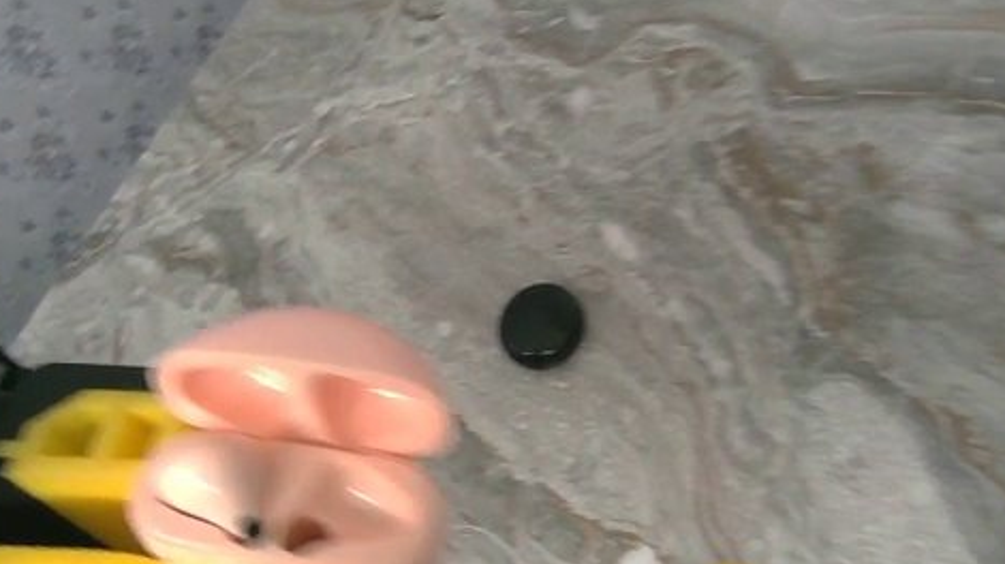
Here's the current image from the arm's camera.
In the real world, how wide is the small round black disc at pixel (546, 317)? That'd be about 1.8 in.
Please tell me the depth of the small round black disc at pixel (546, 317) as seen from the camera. 17.7 in.
